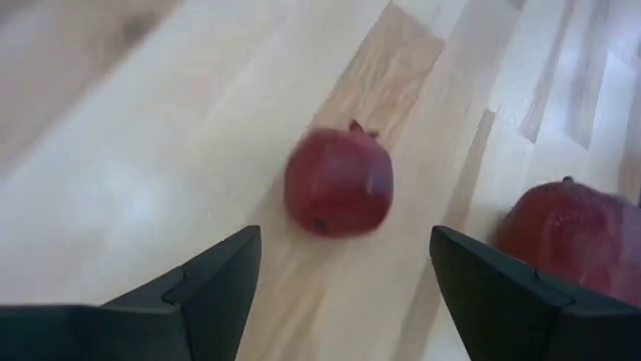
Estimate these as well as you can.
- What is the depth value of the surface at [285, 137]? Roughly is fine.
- 16 cm.
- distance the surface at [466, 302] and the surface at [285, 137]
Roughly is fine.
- approx 11 cm
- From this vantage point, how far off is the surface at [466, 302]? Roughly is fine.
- Depth: 9 cm.
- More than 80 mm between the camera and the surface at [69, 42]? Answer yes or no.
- yes
